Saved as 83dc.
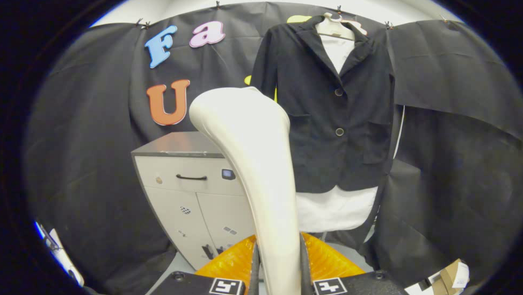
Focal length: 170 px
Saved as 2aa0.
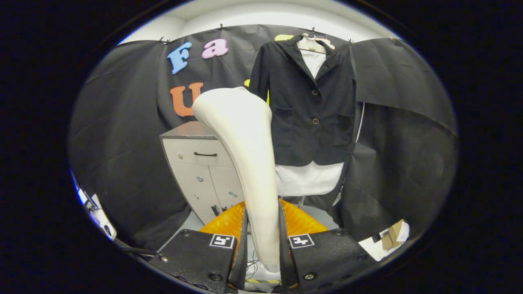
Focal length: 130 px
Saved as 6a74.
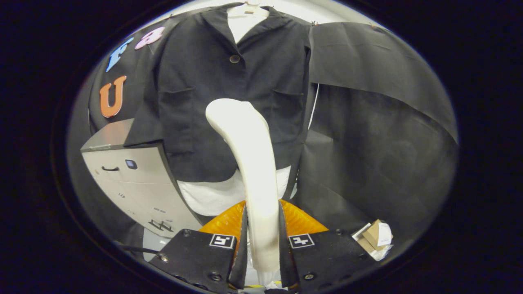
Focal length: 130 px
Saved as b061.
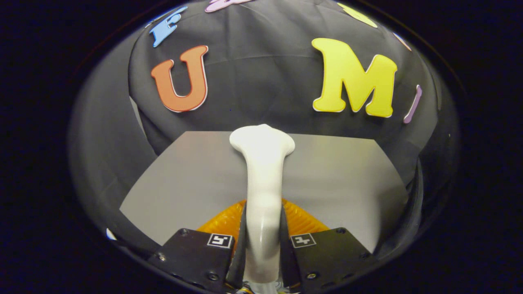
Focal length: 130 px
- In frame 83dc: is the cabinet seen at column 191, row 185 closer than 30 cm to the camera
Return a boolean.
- False
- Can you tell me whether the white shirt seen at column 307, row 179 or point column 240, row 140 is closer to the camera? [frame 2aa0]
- Point column 240, row 140
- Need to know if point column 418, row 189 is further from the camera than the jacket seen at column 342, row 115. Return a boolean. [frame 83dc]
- True
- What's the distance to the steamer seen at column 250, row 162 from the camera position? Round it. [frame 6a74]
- 12 cm
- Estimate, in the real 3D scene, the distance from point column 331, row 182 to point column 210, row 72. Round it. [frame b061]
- 43 cm
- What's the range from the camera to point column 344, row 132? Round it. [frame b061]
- 40 cm
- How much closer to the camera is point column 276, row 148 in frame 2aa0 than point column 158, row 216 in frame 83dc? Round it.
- 10 cm
